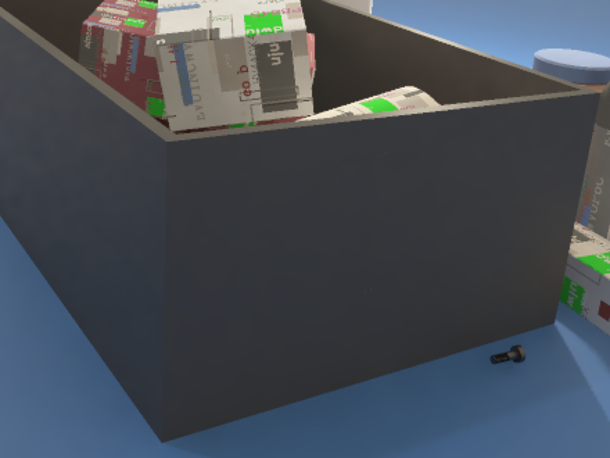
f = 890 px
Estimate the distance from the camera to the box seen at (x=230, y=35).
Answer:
555 mm
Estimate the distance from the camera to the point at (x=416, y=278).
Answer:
541 mm
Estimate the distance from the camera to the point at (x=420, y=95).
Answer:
574 mm
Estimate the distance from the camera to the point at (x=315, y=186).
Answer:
473 mm
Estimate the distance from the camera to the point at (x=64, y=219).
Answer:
579 mm
